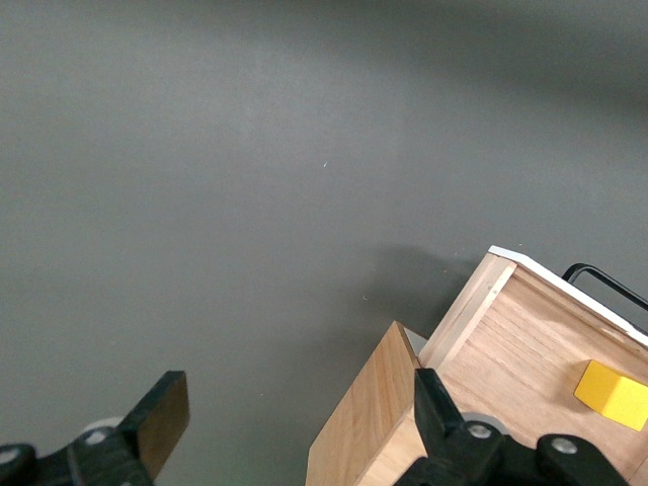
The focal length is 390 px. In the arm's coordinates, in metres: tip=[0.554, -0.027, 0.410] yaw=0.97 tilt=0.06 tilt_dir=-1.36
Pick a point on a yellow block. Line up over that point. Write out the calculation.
Yellow block: at (605, 390)
Where the gripper would land: (332, 252)
Offset right in the picture ≈ 0.304 m
Offset up in the picture ≈ -0.136 m
Picture right, in the arm's axes = (cos(yaw), sin(yaw)) = (cos(0.97), sin(0.97)) = (0.565, 0.825)
Picture up, in the arm's axes = (-sin(yaw), cos(yaw)) = (-0.825, 0.565)
Move = offset right × picture right + offset up × picture up = 0.304 × (0.565, 0.825) + (-0.136) × (-0.825, 0.565) = (0.284, 0.174) m
New position = tip + move = (0.554, -0.027) + (0.284, 0.174) = (0.838, 0.147) m
Distance to move = √(0.284² + 0.174²) = 0.333 m
Lined up before moving (within 0.02 m)? 0.333 ≥ 0.02, so no
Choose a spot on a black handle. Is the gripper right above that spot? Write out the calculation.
Black handle: at (574, 270)
Where the gripper would land: (332, 252)
Offset right in the picture ≈ 0.269 m
Offset up in the picture ≈ -0.003 m
Picture right, in the arm's axes = (cos(yaw), sin(yaw)) = (cos(0.97), sin(0.97)) = (0.565, 0.825)
Picture up, in the arm's axes = (-sin(yaw), cos(yaw)) = (-0.825, 0.565)
Move = offset right × picture right + offset up × picture up = 0.269 × (0.565, 0.825) + (-0.003) × (-0.825, 0.565) = (0.154, 0.220) m
New position = tip + move = (0.554, -0.027) + (0.154, 0.220) = (0.708, 0.193) m
Distance to move = √(0.154² + 0.220²) = 0.269 m
Lined up (within 0.02 m)? 0.269 ≥ 0.02, so no
